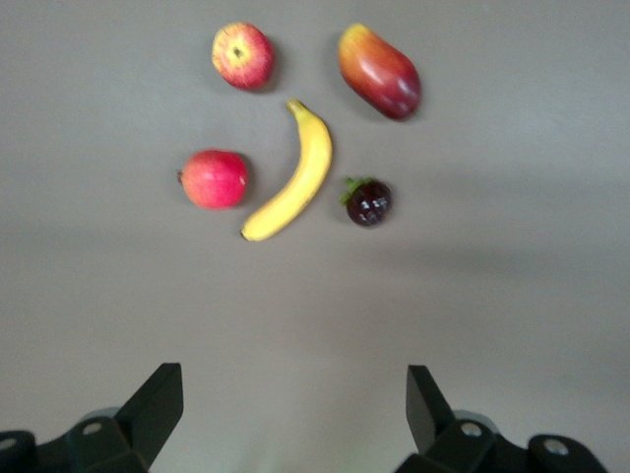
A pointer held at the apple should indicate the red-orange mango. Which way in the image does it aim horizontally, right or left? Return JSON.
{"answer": "right"}
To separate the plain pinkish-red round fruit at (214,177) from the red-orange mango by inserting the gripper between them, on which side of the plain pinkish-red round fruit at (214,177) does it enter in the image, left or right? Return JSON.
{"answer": "right"}
